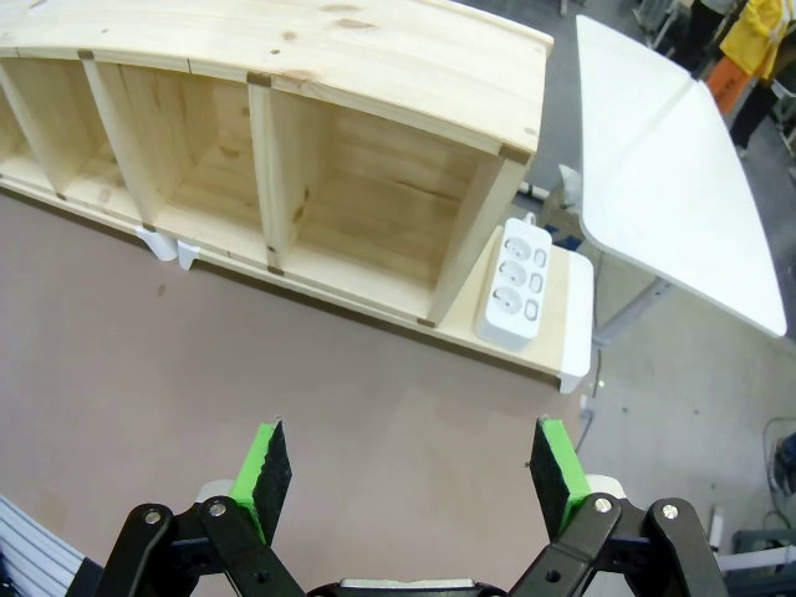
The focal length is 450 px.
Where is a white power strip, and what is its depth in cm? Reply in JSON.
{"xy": [514, 284], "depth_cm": 54.2}
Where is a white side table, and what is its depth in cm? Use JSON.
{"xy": [672, 162], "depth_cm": 96.7}
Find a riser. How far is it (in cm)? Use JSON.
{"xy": [575, 360], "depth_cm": 54.9}
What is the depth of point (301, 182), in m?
0.475
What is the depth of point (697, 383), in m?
1.715
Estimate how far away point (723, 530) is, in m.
1.389
